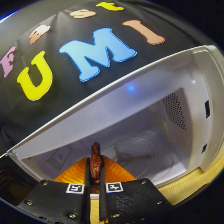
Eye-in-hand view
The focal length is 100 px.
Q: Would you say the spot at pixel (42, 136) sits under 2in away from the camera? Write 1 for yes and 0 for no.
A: 0
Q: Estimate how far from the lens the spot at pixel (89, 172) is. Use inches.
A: 3.5in
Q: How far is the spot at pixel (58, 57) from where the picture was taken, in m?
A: 0.438m
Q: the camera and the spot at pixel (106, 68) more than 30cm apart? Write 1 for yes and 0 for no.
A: 1
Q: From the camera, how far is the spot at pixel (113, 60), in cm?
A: 44.3cm
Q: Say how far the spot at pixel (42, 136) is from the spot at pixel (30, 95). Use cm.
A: 60.5cm
